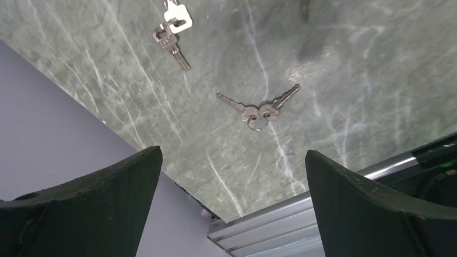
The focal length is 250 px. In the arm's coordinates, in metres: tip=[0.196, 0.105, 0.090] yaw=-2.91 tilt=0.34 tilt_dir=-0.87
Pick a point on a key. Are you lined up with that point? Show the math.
Key: at (269, 111)
Going straight down, the gripper lands at: (253, 90)
Offset right in the picture ~ 0.015 m
Offset up in the picture ~ -0.018 m
Picture right, in the arm's axes = (cos(yaw), sin(yaw)) = (cos(-2.91), sin(-2.91)) = (-0.973, -0.230)
Picture up, in the arm's axes = (-sin(yaw), cos(yaw)) = (0.230, -0.973)
Move = offset right * picture right + offset up * picture up = 0.015 * (-0.973, -0.230) + (-0.018) * (0.230, -0.973) = (-0.019, 0.014) m
Goal = tip + move = (0.196, 0.105) + (-0.019, 0.014) = (0.177, 0.119) m
Distance to move = sqrt((-0.019)**2 + 0.014**2) = 0.024 m
Lined up (within 0.02 m)? 0.024 >= 0.02, so no
